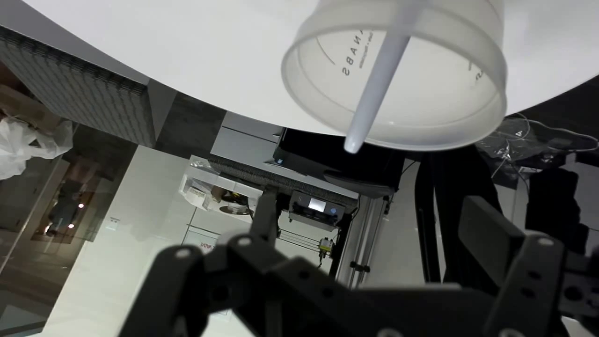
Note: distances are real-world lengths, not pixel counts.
est. distance point (158, 215) to point (475, 322): 15 ft
point (398, 237) camera range: 6 ft
distance point (80, 274) to point (398, 237): 13 ft
camera range to point (4, 104): 6 ft
camera range to point (80, 274): 14 ft
